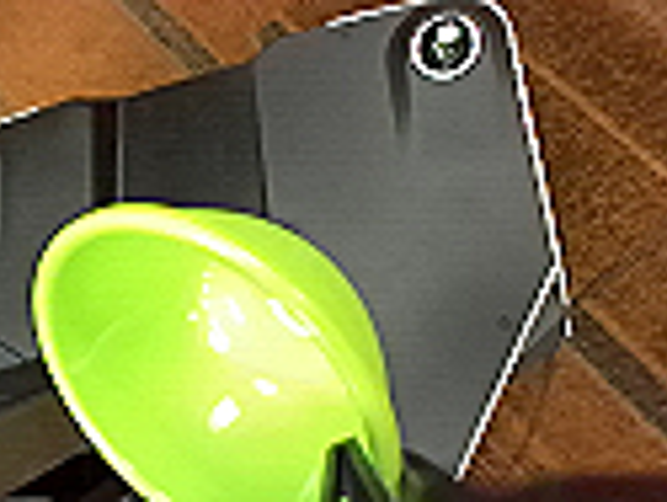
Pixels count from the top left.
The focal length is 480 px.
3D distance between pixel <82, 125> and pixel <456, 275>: 0.418 m
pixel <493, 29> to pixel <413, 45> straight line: 0.065 m
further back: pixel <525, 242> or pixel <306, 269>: pixel <525, 242>
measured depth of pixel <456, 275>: 0.391 m
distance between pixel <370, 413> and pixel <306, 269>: 0.038 m
